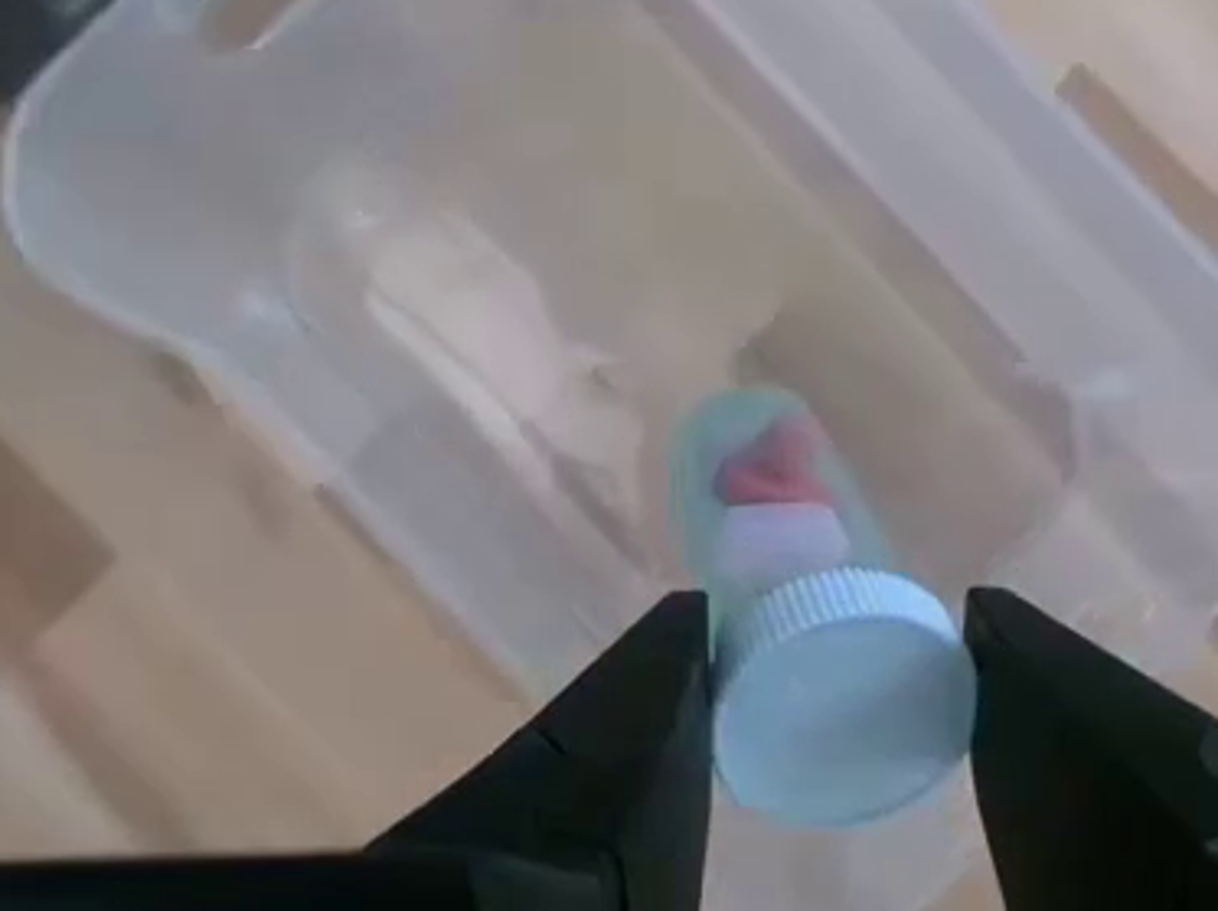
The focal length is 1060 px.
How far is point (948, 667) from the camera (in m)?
0.095
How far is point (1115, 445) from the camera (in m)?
0.246
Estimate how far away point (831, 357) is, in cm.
24.4
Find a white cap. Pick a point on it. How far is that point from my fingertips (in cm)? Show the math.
Where the fingertips would meet: at (856, 631), depth ≈ 10.9 cm
White cap: at (840, 654), depth ≈ 9.3 cm
Ahead = object depth − fingertip depth = 9.3 − 10.9 = -1.6 cm
Right of the fingertips ≈ -0.3 cm
Down from the fingertips ≈ -0.1 cm
Total distance = √(ahead² + right² + down²) = √((-1.6)² + (-0.3)² + (-0.1)²) = 1.6 cm
